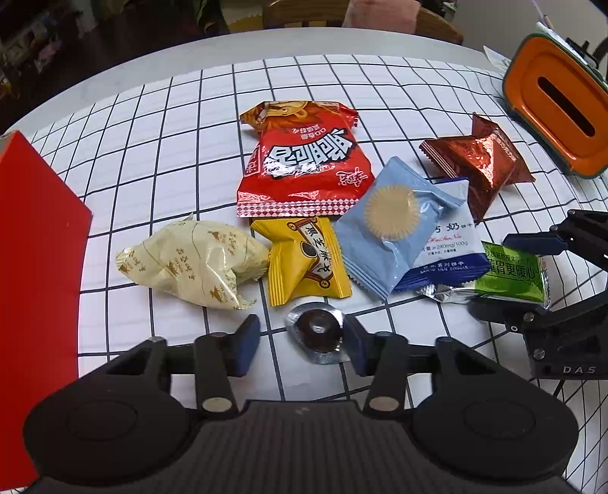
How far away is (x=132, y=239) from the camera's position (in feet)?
0.617

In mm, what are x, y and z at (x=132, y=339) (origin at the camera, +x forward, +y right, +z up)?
(159, -111, -56)

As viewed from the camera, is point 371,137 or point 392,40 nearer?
point 371,137

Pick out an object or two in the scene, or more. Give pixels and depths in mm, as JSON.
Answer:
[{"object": "red bag", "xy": [304, 163], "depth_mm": 184}, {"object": "checked tablecloth", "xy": [182, 125], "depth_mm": 237}, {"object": "yellow packet", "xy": [304, 262], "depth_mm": 155}, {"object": "cream packet", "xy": [194, 262], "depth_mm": 133}, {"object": "light blue packet", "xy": [391, 224], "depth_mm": 163}]

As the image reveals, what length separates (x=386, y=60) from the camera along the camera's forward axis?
304 millimetres

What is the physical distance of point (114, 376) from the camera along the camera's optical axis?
2.42 inches

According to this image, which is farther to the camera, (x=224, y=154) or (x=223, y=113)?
(x=223, y=113)

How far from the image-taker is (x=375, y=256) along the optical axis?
0.168m

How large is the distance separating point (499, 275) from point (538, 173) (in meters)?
0.198

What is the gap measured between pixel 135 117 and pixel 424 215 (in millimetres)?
295

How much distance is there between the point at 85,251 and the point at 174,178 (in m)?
0.096

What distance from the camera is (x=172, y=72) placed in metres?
0.282

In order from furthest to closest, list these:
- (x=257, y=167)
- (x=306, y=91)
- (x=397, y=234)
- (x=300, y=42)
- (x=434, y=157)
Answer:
(x=300, y=42)
(x=306, y=91)
(x=434, y=157)
(x=257, y=167)
(x=397, y=234)

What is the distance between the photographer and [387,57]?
30.7cm

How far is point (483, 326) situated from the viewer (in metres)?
0.172

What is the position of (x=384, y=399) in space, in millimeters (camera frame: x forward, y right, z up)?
(62, 21, -36)

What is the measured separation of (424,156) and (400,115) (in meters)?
0.058

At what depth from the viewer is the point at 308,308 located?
0.553 feet
